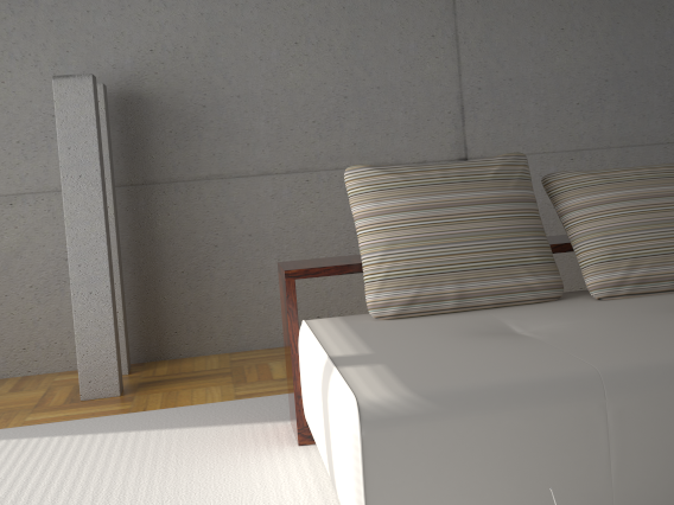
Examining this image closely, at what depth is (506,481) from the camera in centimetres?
278

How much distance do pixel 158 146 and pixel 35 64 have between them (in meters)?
0.86

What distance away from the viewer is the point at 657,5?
6.85m

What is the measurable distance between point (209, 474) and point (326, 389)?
3.32ft

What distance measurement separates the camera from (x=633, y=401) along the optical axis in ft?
9.22

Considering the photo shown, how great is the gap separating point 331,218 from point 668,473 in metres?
4.05

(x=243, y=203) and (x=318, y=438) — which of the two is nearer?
(x=318, y=438)

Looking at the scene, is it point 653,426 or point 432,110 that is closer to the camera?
point 653,426

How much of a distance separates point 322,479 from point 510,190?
4.49 ft

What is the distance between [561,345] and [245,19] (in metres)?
3.96

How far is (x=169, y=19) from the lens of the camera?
6476mm

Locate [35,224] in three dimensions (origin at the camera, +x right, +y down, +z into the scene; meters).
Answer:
(-1.80, -0.17, 6.48)

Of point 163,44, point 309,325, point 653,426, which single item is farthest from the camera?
point 163,44

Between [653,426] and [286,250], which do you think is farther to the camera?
[286,250]

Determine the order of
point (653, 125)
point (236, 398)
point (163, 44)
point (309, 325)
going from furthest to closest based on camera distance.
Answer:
point (653, 125)
point (163, 44)
point (236, 398)
point (309, 325)

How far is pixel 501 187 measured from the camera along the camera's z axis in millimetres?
4236

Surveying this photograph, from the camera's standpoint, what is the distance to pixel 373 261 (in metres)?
4.09

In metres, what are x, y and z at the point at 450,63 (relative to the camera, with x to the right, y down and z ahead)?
(0.73, -1.23, 6.71)

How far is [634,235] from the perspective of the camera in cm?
409

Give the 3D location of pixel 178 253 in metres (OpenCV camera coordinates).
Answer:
(-0.97, 0.00, 6.59)

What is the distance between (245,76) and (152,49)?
0.58 metres

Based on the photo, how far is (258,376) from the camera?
230 inches

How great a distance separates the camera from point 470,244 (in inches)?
160
